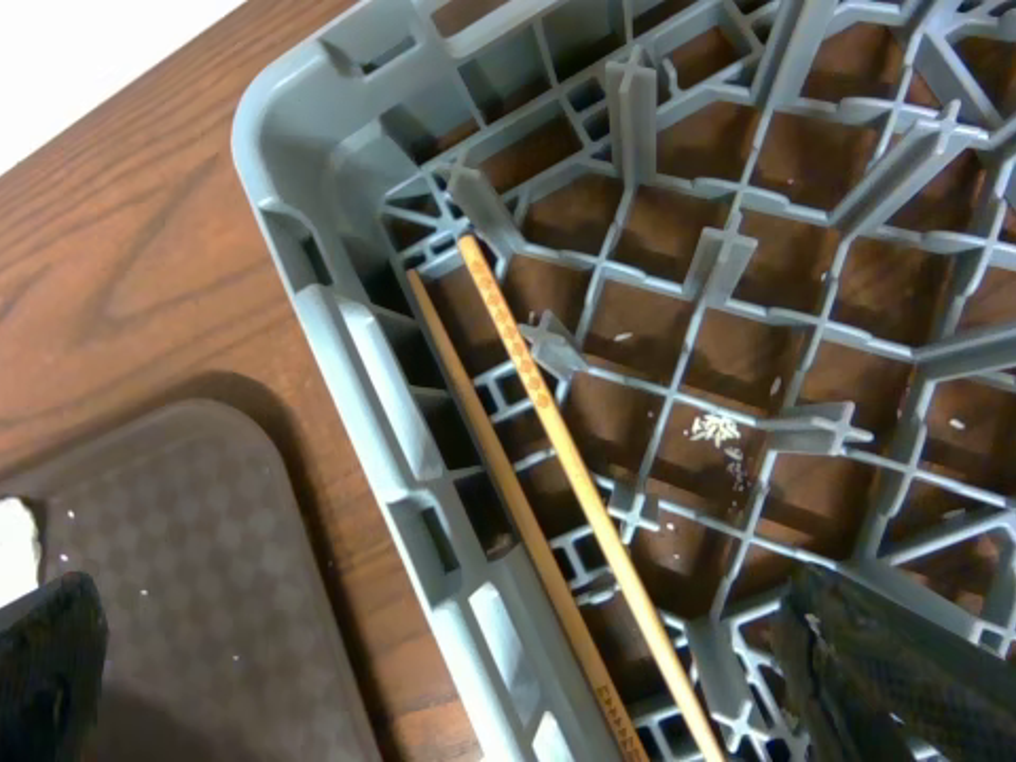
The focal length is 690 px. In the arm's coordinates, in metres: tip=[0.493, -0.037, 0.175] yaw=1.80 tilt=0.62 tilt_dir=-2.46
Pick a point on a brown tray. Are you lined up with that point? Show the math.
Brown tray: pixel (227, 678)
Spot straight below the gripper: (568, 524)
Gap right in the picture: about -0.151 m
Gap up in the picture: about -0.072 m
Picture right, in the arm's axes = (cos(yaw), sin(yaw)) = (cos(1.80), sin(1.80)) = (-0.227, 0.974)
Picture up, in the arm's axes = (-sin(yaw), cos(yaw)) = (-0.974, -0.227)
Move = gap right * picture right + gap up * picture up = -0.151 * (-0.227, 0.974) + (-0.072) * (-0.974, -0.227) = (0.104, -0.131) m
Target = tip + move = (0.493, -0.037) + (0.104, -0.131) = (0.597, -0.168) m
Distance to move = sqrt(0.104^2 + (-0.131)^2) = 0.167 m
Lined up (within 0.02 m)? 0.167 >= 0.02, so no
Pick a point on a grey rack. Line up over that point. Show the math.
Grey rack: pixel (377, 119)
Spot straight below the gripper: (568, 524)
Gap right in the picture: about -0.057 m
Gap up in the picture: about 0.143 m
Picture right, in the arm's axes = (cos(yaw), sin(yaw)) = (cos(1.80), sin(1.80)) = (-0.227, 0.974)
Picture up, in the arm's axes = (-sin(yaw), cos(yaw)) = (-0.974, -0.227)
Move = gap right * picture right + gap up * picture up = -0.057 * (-0.227, 0.974) + 0.143 * (-0.974, -0.227) = (-0.126, -0.088) m
Target = tip + move = (0.493, -0.037) + (-0.126, -0.088) = (0.367, -0.125) m
Distance to move = sqrt((-0.126)^2 + (-0.088)^2) = 0.154 m
Already lined up (within 0.02 m)? 0.154 >= 0.02, so no
